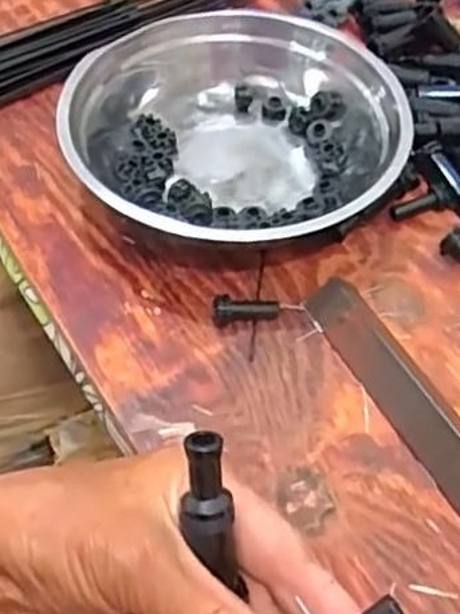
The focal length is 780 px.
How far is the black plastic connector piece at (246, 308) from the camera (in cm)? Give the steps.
Edges: (212, 311), (280, 305)
True size ≈ 4.0 cm
Apparent size = √((280 − 212)² + (311 − 305)²) = 68 px
Distance from the camera = focal length × true size / apparent size = 780 × 4.0 / 68 = 45.9 cm
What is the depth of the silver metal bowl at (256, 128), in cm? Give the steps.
Edges: (55, 128), (413, 128)
True size ≈ 23.8 cm
Apparent size = 413 − 55 = 358 px
Distance from the camera = focal length × true size / apparent size = 780 × 23.8 / 358 = 51.9 cm
